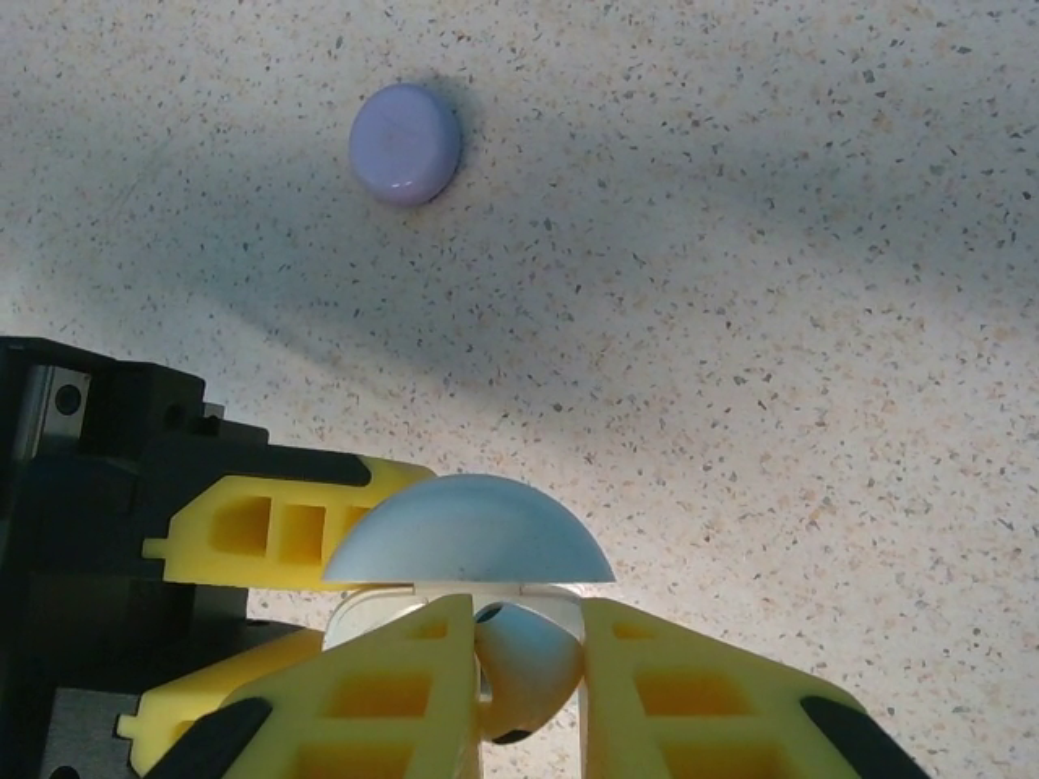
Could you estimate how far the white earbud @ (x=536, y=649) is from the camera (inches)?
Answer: 3.1 inches.
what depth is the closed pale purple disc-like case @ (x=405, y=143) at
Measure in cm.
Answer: 25.8 centimetres.
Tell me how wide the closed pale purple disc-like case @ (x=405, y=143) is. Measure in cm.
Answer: 4.8 centimetres.
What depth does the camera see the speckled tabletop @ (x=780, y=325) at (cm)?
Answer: 23.0 centimetres.
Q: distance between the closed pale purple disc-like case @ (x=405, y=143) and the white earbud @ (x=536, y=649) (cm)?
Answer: 22.9 centimetres.
